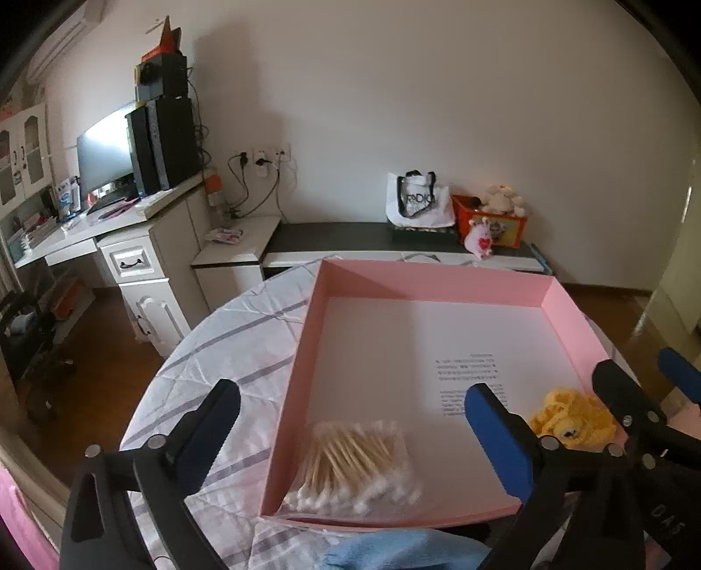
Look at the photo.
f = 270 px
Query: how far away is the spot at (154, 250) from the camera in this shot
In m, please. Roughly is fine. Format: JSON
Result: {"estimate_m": 0.79}
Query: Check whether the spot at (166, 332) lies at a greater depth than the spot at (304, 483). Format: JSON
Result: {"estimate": true}
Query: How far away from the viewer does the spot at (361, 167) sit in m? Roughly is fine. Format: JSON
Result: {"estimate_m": 1.18}
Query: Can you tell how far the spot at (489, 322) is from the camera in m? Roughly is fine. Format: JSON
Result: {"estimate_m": 0.31}
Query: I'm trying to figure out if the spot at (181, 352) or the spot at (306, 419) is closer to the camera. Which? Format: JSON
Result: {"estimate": "spot at (306, 419)"}
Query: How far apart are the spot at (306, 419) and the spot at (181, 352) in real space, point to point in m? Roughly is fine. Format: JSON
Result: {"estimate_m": 0.17}
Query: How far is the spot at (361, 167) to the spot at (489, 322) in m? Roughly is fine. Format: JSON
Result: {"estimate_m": 1.12}
